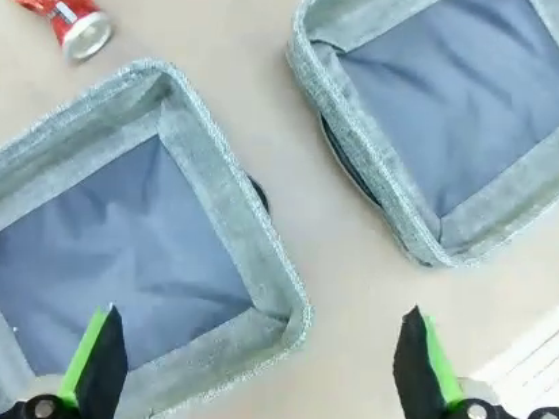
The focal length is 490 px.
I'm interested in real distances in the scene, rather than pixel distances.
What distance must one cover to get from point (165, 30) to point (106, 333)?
343mm

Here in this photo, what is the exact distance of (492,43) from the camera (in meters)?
0.400

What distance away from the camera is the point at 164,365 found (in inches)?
14.92

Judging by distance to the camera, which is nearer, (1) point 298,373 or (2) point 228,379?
(2) point 228,379

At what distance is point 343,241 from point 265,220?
4.25 inches

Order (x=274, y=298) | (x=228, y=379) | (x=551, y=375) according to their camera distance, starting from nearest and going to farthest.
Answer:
1. (x=228, y=379)
2. (x=274, y=298)
3. (x=551, y=375)

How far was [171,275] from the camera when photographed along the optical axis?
0.385 metres

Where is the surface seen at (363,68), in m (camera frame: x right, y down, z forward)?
(0.071, -0.117, 0.394)

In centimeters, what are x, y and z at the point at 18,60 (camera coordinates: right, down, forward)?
(-24.2, -14.1, 39.9)

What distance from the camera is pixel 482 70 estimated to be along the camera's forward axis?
1.309 feet

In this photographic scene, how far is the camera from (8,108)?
1.302 ft

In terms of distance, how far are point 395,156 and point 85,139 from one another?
0.248 m

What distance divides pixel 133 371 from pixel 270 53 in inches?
11.45

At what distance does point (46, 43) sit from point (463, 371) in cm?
47.5

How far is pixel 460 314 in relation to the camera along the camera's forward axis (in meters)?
0.393

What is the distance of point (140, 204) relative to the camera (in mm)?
387

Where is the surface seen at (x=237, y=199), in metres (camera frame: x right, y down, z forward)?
(-0.032, -0.008, 0.379)

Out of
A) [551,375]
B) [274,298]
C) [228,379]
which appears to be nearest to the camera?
[228,379]

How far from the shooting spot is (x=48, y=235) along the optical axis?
1.263ft

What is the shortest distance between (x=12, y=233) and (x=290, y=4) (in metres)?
0.316

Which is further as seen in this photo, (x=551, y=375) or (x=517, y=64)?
(x=551, y=375)

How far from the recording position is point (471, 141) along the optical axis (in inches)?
15.57
